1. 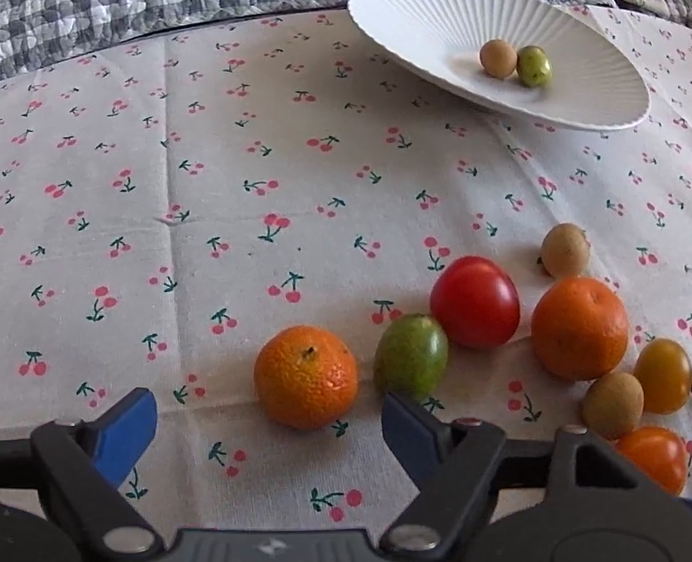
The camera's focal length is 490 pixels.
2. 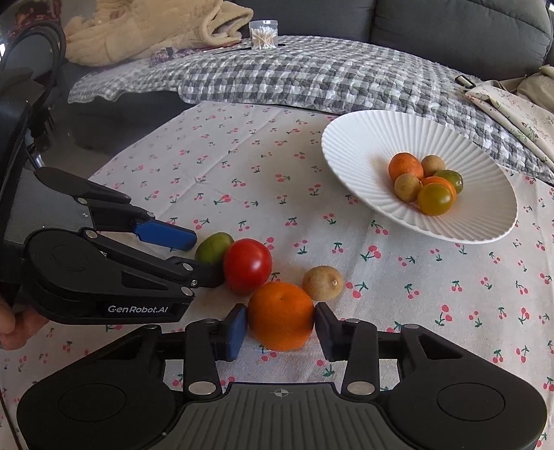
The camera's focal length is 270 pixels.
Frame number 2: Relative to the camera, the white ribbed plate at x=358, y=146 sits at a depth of 278mm.
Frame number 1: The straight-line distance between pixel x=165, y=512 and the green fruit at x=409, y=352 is 106mm.
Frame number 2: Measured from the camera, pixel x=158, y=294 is 117mm away.
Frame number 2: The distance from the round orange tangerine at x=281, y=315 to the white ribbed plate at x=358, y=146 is 218mm.
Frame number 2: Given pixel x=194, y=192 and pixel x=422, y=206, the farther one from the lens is pixel x=194, y=192.
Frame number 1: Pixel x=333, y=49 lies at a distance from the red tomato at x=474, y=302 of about 237mm.
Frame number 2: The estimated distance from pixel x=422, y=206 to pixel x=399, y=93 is 249mm.
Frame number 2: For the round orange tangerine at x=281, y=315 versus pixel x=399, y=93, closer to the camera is the round orange tangerine at x=281, y=315.
